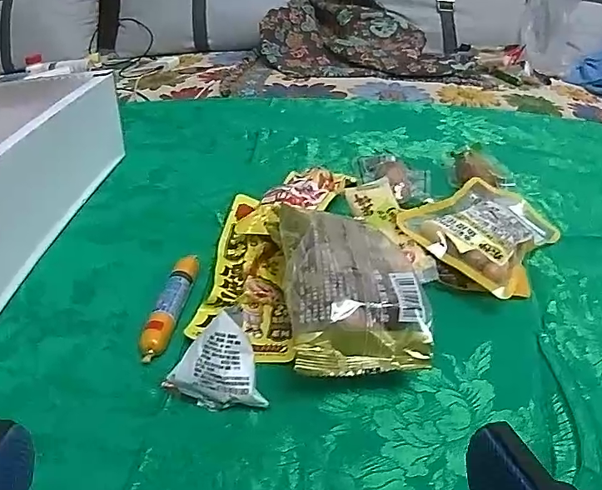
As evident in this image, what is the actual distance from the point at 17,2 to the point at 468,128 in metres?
1.373

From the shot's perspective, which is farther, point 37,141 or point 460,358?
point 37,141

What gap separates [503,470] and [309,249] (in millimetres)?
199

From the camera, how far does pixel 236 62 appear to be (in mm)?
1218

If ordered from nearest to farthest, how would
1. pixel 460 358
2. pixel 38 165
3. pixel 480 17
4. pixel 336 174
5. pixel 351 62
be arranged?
pixel 460 358 → pixel 38 165 → pixel 336 174 → pixel 351 62 → pixel 480 17

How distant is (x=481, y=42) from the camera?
1.283 meters

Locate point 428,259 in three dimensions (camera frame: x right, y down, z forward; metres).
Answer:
(0.085, 0.009, 0.336)

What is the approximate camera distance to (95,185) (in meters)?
0.474

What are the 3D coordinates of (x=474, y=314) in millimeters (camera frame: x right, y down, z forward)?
(114, 44, 321)

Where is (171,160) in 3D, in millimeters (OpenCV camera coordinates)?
(-137, -91, 531)

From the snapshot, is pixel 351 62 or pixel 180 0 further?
pixel 180 0

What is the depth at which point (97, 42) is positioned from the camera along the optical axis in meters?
1.384

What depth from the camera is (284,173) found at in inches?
19.57

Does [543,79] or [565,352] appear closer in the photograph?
[565,352]

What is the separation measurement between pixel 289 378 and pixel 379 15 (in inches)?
47.23

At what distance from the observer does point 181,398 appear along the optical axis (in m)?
0.261

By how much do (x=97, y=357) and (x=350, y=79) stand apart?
916 mm

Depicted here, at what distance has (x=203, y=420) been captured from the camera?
249mm

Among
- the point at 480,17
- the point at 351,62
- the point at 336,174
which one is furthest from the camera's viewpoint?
the point at 480,17

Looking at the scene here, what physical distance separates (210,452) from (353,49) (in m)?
1.083

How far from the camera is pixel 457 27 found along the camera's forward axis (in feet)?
4.202

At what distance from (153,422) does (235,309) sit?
0.090 m

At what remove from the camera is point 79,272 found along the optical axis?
1.172ft
